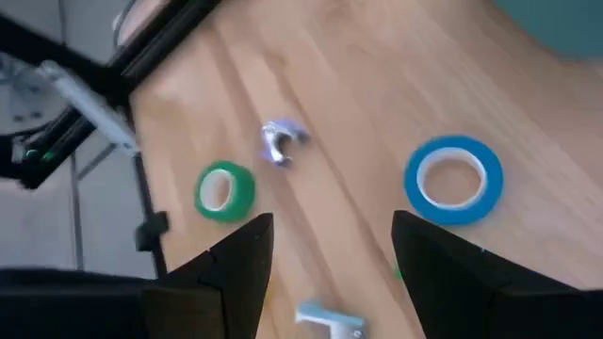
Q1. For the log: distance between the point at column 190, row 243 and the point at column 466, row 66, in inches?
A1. 12.7 inches

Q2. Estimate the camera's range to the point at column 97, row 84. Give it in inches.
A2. 17.1 inches

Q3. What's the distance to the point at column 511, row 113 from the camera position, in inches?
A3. 8.7 inches

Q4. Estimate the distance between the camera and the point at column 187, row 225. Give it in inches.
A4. 13.8 inches

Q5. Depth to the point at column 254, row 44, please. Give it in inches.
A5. 14.3 inches

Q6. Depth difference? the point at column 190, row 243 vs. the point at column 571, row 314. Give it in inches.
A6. 11.8 inches

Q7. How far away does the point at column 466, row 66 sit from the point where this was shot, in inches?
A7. 9.6 inches

